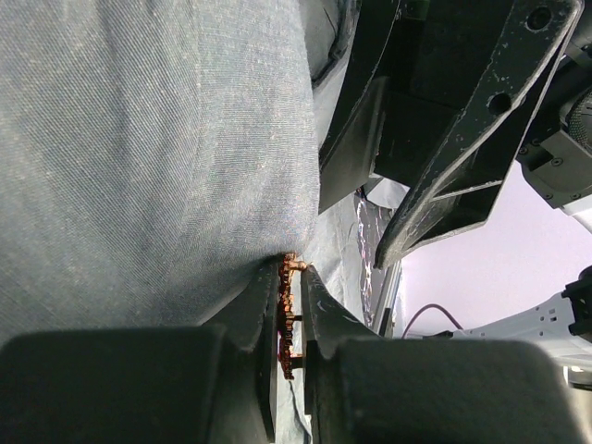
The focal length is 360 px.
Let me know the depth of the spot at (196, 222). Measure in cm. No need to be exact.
The depth is 10 cm.

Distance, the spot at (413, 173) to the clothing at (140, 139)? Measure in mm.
Close to 160 mm.

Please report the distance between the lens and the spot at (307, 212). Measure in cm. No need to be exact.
13 cm from the camera.

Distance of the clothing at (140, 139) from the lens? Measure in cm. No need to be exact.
Its depth is about 8 cm.

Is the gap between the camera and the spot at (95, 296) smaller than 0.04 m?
Nope.

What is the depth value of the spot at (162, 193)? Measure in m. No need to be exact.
The camera is 0.09 m from the spot at (162, 193).

